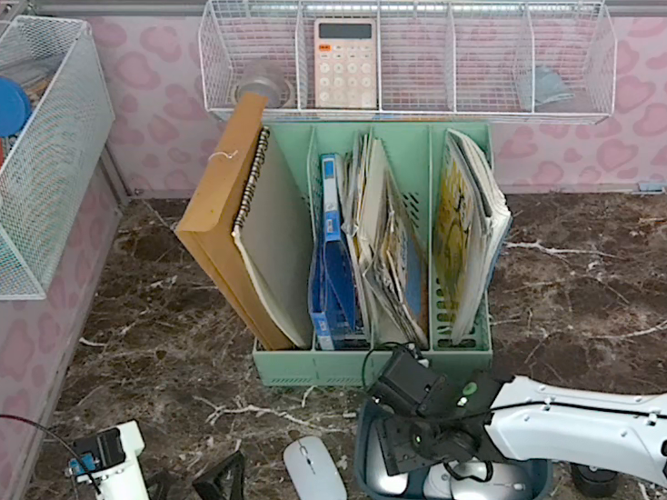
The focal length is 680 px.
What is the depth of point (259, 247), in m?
0.84
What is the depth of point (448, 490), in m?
0.85
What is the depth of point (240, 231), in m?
0.81
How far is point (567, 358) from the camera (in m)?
1.01
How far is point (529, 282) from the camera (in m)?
1.10
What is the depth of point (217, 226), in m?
0.74
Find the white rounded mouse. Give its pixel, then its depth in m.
(321, 488), 0.877 m
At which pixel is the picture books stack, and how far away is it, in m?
(377, 207), 0.898 m
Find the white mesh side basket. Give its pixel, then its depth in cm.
(14, 252), 75.7 cm
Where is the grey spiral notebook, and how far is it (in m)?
(274, 253), 0.851 m
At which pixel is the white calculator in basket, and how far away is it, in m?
(345, 48), 0.953 m
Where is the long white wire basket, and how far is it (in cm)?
(383, 44), 100.5 cm
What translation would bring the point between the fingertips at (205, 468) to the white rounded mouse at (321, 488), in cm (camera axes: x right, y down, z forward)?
9.2, 8.7, 18.8
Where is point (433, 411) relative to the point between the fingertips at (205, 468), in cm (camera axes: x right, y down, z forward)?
23.1, -5.8, 0.2
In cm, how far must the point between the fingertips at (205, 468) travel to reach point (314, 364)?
26.6
